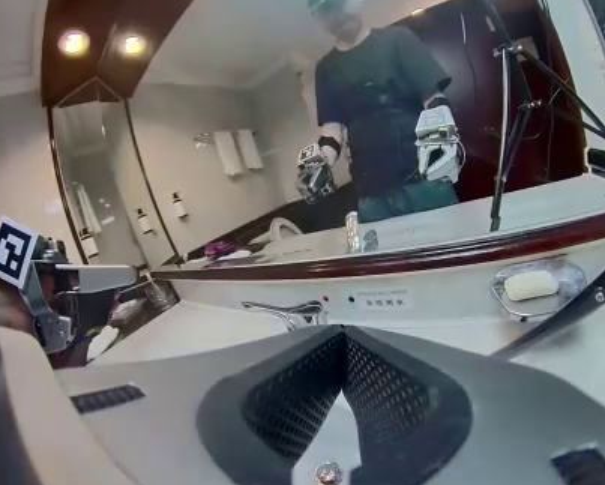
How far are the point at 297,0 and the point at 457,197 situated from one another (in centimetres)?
163.6

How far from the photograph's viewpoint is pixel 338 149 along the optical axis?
2.708 ft

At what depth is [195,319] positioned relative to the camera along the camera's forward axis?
2.279 ft

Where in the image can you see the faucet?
(288,311)

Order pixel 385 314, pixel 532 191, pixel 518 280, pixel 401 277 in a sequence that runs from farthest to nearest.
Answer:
pixel 532 191 → pixel 385 314 → pixel 401 277 → pixel 518 280

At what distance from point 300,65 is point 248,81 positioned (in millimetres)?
550

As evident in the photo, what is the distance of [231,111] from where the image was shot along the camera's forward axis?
5.872 ft

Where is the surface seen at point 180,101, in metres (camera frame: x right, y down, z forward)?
(-0.972, -1.028, 1.471)

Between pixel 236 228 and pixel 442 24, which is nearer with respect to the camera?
pixel 442 24

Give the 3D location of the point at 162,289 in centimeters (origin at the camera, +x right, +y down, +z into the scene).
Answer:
(-58.2, 20.2, 90.5)

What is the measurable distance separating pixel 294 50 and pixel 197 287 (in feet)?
6.583

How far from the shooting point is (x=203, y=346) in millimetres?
529

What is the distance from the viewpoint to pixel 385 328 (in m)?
0.357

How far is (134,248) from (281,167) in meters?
1.375

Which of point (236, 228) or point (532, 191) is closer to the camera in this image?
point (532, 191)

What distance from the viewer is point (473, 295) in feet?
0.843

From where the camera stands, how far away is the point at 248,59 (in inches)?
61.75

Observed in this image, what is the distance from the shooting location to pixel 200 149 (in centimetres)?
157.9
